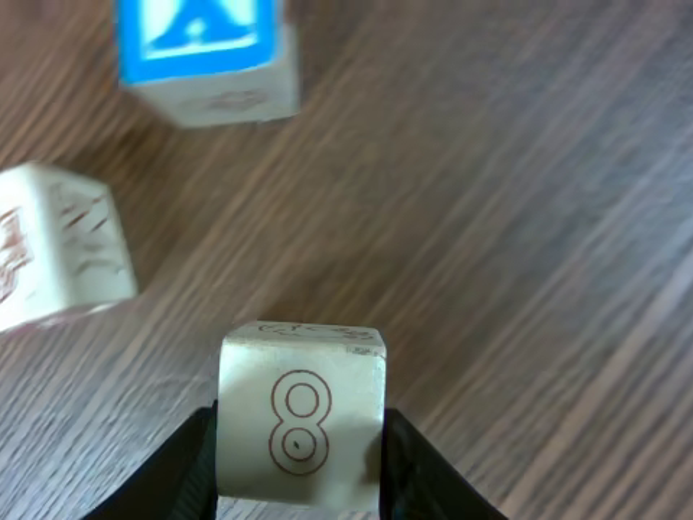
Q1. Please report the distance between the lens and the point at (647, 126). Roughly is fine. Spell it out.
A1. One hundred eleven millimetres

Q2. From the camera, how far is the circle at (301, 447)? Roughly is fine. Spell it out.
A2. Eighty-three millimetres

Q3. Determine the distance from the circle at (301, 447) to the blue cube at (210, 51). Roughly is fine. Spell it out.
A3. Seventy-four millimetres

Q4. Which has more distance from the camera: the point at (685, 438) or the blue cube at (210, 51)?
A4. The point at (685, 438)

